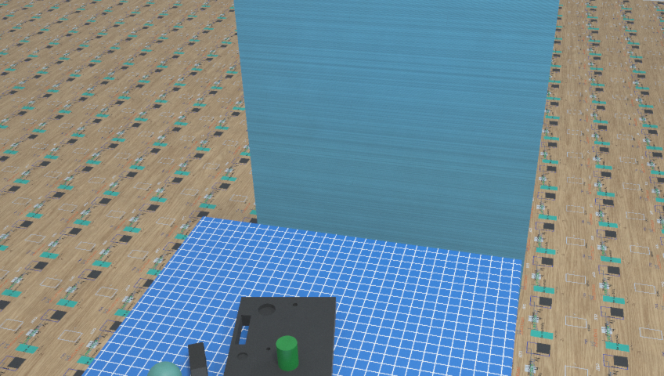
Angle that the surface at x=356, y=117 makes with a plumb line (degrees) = 0
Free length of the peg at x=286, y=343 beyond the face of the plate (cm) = 3
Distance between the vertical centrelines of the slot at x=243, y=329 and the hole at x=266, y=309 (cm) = 5
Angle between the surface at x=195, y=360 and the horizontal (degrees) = 0
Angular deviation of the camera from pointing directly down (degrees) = 58
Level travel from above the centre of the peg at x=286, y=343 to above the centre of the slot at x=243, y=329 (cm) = 9
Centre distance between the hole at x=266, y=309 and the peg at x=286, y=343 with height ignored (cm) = 11
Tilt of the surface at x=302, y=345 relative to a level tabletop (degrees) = 0
